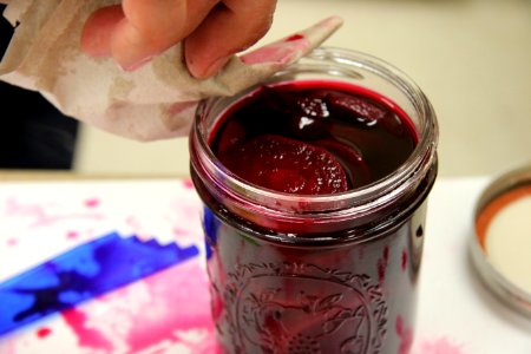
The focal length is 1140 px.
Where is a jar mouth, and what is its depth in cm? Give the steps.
Position in the image: (347, 198)
Opposite edges: (196, 168), (434, 116)
Size in the image = √((434 − 196)² + (168 − 116)²) = 244 px
Physical size ≈ 8.2 cm
Distance from the camera = focal length × physical size / size in the image = 1140 × 8.2 / 244 = 38.3 cm
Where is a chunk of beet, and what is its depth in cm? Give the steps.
Position in the image: (286, 165)
Opposite edges: (224, 153), (346, 178)
Size in the image = √((346 − 224)² + (178 − 153)²) = 125 px
Physical size ≈ 4.2 cm
Distance from the camera = focal length × physical size / size in the image = 1140 × 4.2 / 125 = 38.3 cm
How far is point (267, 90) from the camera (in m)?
0.425
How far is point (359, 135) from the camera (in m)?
0.405
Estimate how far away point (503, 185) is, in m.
0.483
